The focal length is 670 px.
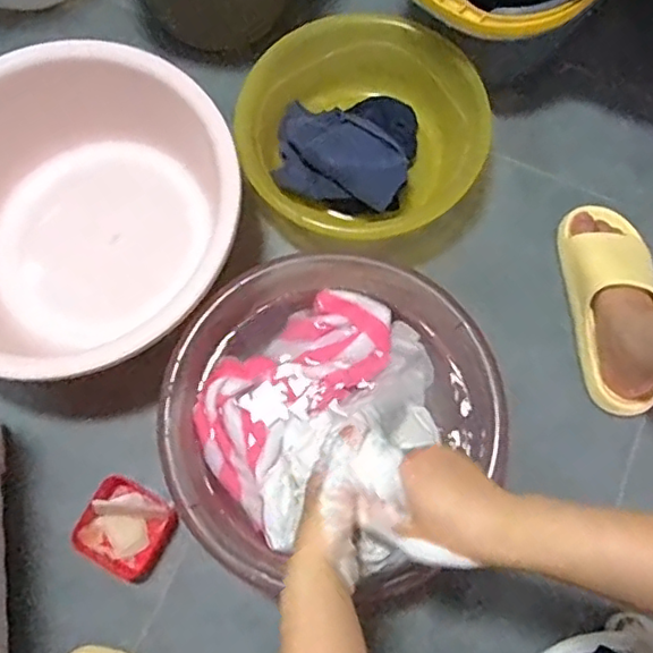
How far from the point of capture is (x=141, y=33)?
973 mm

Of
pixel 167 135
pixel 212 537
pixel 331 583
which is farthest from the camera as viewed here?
pixel 167 135

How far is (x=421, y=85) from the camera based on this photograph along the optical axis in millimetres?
840

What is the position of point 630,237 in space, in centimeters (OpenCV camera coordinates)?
(35.8, -10.6, 78.6)

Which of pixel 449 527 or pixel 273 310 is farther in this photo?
pixel 273 310

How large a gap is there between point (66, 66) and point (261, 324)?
36.9 centimetres

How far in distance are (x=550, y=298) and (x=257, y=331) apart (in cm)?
37.4

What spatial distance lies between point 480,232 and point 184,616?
1.898ft

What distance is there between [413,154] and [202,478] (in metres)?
0.478

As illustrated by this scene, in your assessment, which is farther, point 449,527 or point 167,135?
point 167,135

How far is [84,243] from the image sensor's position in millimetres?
828

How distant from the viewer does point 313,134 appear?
79.4 centimetres

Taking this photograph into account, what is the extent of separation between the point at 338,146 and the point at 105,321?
371 mm

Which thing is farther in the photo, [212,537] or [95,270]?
[95,270]

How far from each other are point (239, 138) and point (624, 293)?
1.523 ft

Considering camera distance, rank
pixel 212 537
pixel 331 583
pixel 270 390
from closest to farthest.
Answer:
pixel 331 583 → pixel 212 537 → pixel 270 390

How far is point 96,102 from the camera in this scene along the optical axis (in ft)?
2.511

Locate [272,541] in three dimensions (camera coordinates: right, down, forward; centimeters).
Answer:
(-5.4, 21.4, 68.3)

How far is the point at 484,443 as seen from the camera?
67.1cm

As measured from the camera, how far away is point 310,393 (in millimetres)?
710

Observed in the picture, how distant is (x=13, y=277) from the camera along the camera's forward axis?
790 mm

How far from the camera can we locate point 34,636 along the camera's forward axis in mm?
734

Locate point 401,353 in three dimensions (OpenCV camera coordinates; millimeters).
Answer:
(83, 28, 742)
